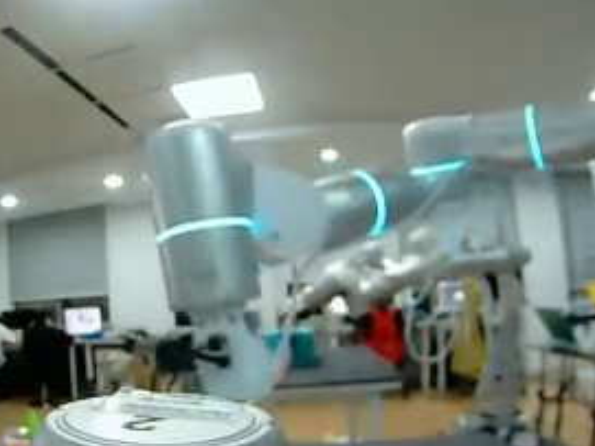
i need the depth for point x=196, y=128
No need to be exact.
46cm.
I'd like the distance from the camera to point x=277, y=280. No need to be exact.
512cm.
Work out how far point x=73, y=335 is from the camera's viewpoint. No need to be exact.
464cm.
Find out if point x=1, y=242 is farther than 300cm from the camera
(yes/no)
Yes.
